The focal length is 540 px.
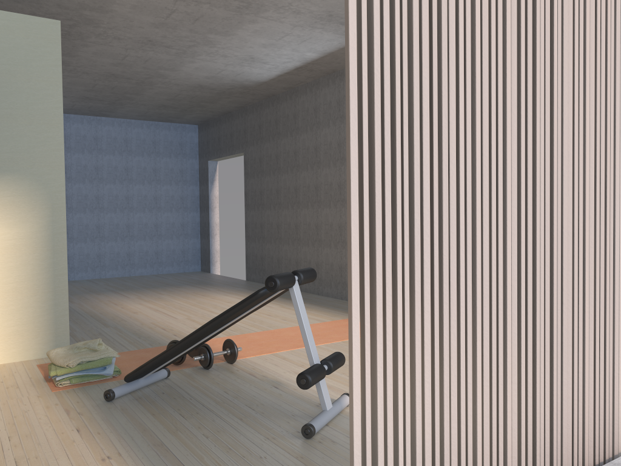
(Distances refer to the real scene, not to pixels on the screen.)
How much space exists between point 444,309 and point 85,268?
8867 mm

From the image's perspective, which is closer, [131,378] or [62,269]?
[131,378]

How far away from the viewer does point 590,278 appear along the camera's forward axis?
63.9 inches

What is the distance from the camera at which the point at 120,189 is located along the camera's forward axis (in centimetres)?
940

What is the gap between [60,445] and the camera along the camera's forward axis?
8.05ft

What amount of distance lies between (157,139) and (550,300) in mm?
9106

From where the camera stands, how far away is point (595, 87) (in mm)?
1627

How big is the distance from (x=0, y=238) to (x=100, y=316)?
202 cm

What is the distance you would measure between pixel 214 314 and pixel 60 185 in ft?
7.37

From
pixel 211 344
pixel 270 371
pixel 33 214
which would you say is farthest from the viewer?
pixel 211 344

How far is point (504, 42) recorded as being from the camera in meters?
1.39

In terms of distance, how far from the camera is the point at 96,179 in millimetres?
9174

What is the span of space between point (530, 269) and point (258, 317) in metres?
4.28

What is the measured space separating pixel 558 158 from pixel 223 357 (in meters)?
2.98

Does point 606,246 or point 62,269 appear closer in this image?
point 606,246

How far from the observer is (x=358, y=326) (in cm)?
112

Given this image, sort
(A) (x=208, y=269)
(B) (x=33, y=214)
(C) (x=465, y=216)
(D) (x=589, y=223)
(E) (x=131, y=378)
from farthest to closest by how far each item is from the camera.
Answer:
(A) (x=208, y=269)
(B) (x=33, y=214)
(E) (x=131, y=378)
(D) (x=589, y=223)
(C) (x=465, y=216)

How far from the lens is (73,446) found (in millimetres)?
2437

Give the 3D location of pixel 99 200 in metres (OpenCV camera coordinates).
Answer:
(-3.61, -0.56, 9.21)

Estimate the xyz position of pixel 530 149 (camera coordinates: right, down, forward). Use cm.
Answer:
(59, -22, 144)

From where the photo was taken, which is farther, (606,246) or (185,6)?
(185,6)

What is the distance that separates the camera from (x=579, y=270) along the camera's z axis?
159 centimetres

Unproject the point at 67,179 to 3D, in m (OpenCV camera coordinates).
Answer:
(-4.03, -0.88, 8.92)
